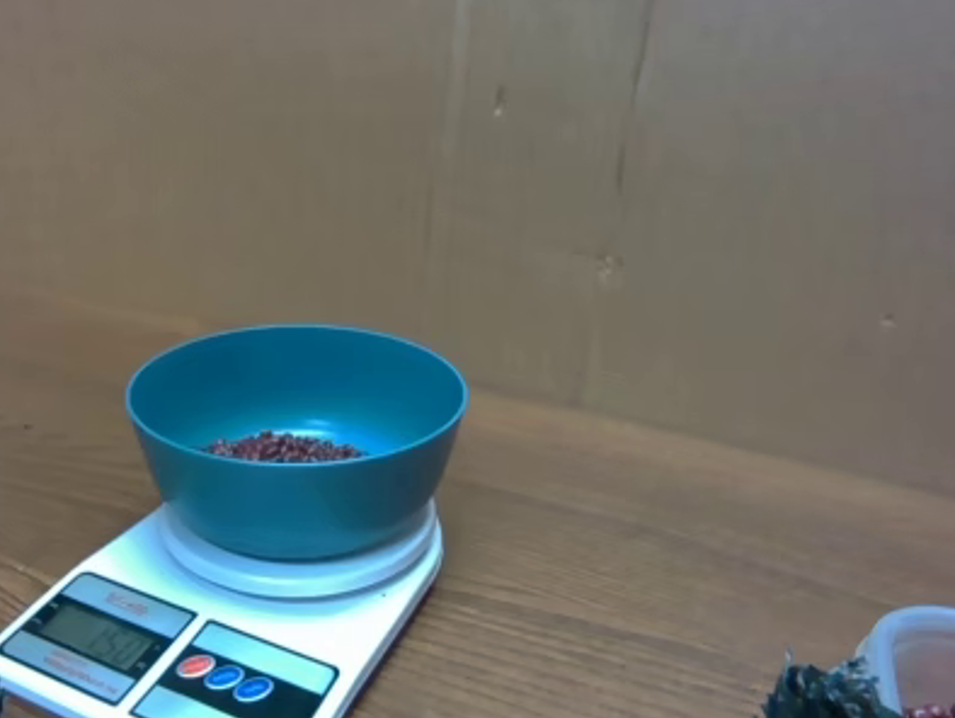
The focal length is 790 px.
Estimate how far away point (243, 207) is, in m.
0.720
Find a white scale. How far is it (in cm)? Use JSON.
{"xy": [195, 648], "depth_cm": 33.8}
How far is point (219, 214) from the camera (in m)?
0.736
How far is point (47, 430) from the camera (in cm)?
55.4
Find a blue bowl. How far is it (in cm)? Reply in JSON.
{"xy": [347, 384], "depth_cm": 46.7}
